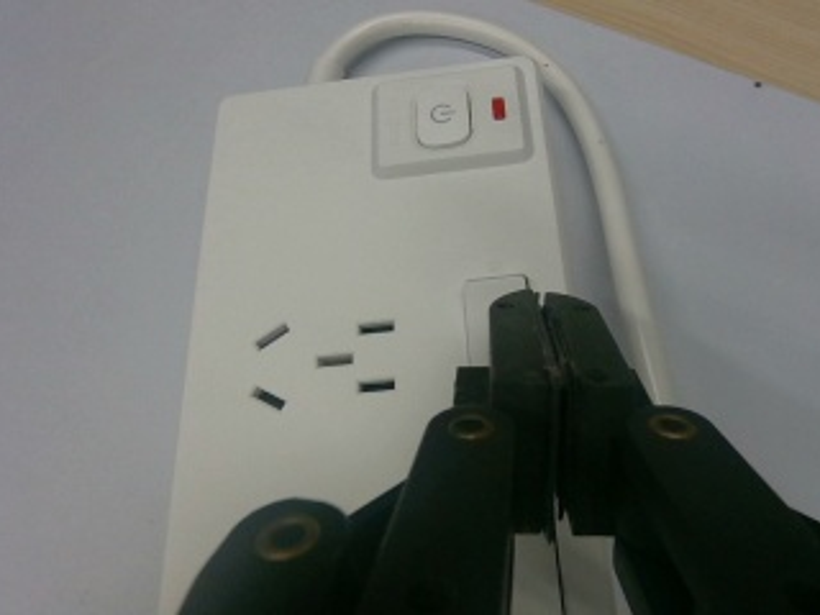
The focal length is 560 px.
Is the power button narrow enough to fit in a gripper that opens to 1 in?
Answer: yes
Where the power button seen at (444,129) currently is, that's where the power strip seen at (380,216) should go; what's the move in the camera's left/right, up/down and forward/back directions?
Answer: right: 0.6 in, up: 0.8 in and forward: 0.1 in
